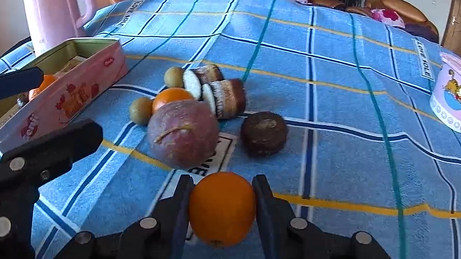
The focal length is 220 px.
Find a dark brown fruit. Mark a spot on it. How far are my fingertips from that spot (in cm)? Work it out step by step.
Where the fingertips would meet: at (222, 184), depth ~ 12.9 cm
Dark brown fruit: at (264, 133), depth ~ 15.6 cm
Ahead = object depth - fingertip depth = 15.6 - 12.9 = 2.7 cm
Right of the fingertips ~ 3.0 cm
Down from the fingertips ~ -2.9 cm
Straight-line distance = sqrt(ahead**2 + right**2 + down**2) = sqrt(2.7**2 + 3.0**2 + (-2.9)**2) = 5.0 cm
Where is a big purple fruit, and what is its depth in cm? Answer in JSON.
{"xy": [182, 139], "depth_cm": 13.0}
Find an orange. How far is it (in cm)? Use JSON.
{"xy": [222, 214], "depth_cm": 9.3}
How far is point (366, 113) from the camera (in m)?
0.197
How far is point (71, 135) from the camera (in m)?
0.080
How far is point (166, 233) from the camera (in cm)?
7.4
